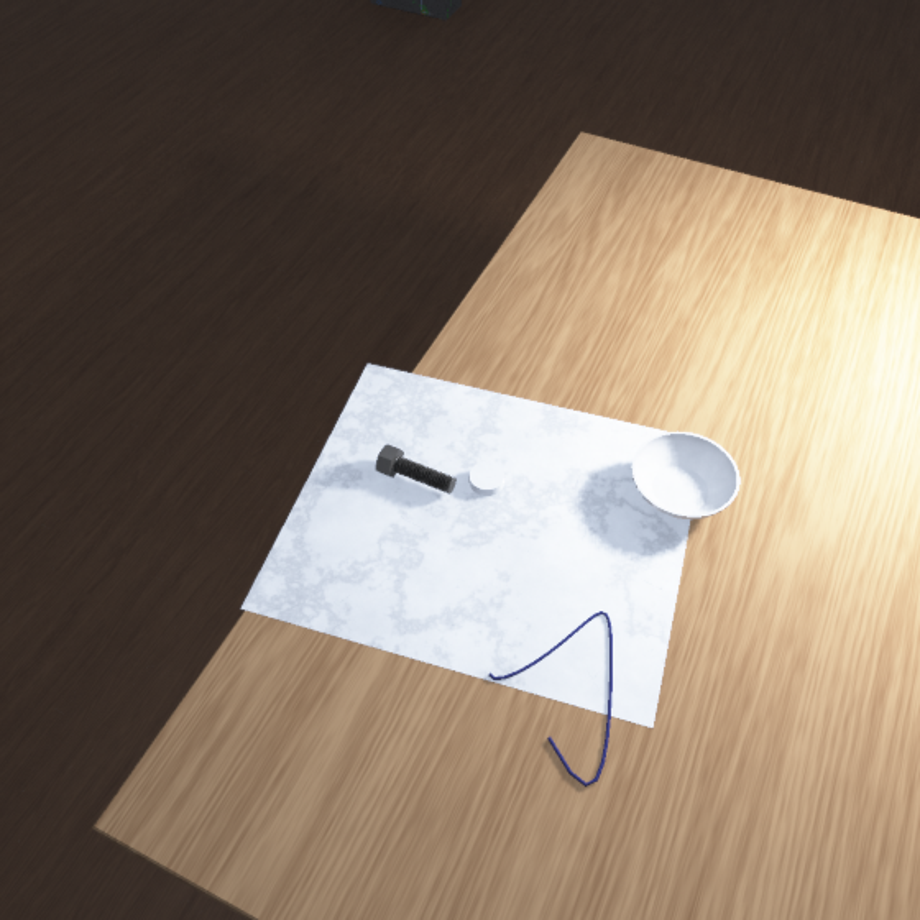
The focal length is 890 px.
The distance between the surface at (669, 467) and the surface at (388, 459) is 30.8 centimetres.
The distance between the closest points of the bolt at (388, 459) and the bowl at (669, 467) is 18.6 centimetres.
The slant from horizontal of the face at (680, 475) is 1°.
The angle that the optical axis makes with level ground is 52°.
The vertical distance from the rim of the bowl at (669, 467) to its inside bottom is 2.9 centimetres.
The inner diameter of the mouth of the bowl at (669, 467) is 10.7 centimetres.
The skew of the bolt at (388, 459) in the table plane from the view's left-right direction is 26°.
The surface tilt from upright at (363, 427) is 90°.
